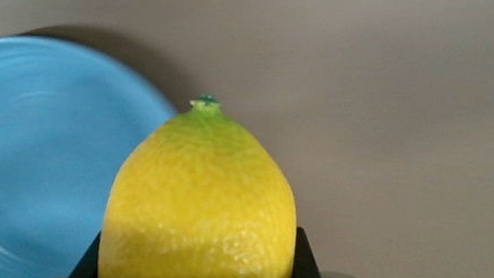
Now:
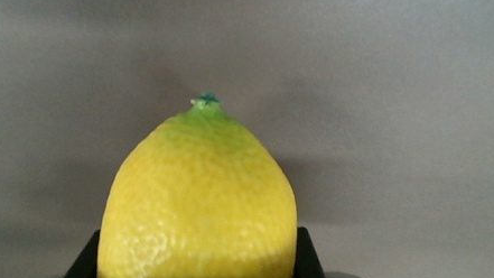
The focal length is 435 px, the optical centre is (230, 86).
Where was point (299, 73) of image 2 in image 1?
out of view
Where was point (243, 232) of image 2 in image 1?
moved
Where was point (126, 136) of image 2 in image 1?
out of view
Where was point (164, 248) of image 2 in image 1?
moved
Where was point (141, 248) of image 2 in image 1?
moved
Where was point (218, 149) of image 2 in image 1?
moved
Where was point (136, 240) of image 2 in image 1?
moved
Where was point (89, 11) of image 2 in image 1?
out of view
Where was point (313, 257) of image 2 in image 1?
on the gripper
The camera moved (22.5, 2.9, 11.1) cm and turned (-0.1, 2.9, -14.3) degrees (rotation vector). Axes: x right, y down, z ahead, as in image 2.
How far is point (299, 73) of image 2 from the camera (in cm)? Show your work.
In image 1: out of view, so can't triangulate
Depth by eye ≈ 15.8 cm
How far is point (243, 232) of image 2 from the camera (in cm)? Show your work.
In image 1: it moved, so can't triangulate
Depth by eye ≈ 11.2 cm
